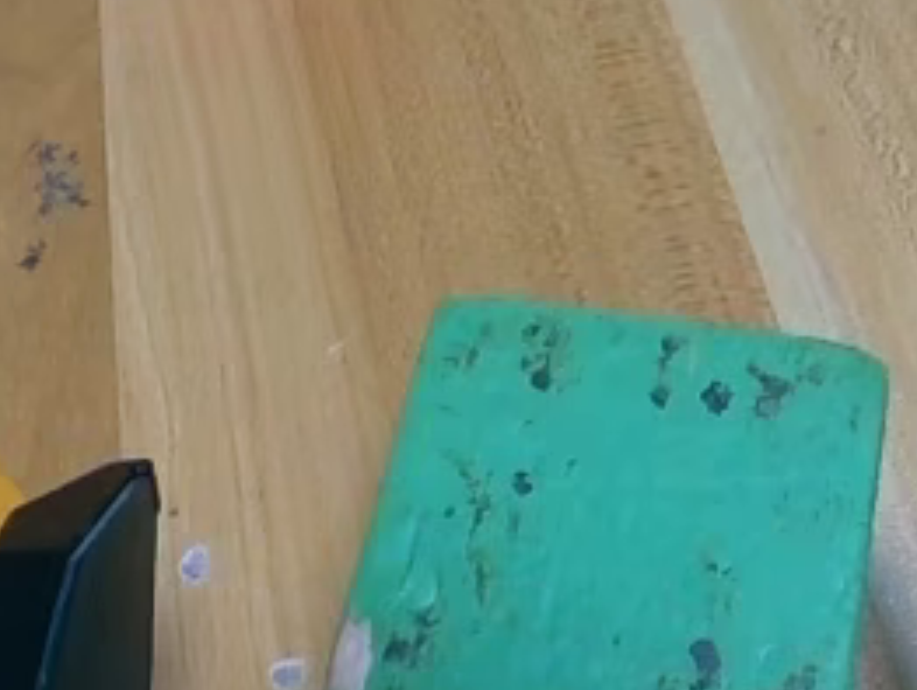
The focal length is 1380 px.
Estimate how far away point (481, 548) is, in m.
0.111
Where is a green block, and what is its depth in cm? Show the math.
Pixel: (600, 639)
Edges: (373, 528), (854, 637)
Apparent span = √((854 - 373)² + (637 - 528)²) = 493 px
Physical span ≈ 3.8 cm
Depth = focal length · physical span / apparent span = 1380 · 3.8 / 493 = 10.6 cm
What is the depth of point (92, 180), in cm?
19.3
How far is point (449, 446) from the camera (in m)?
0.116
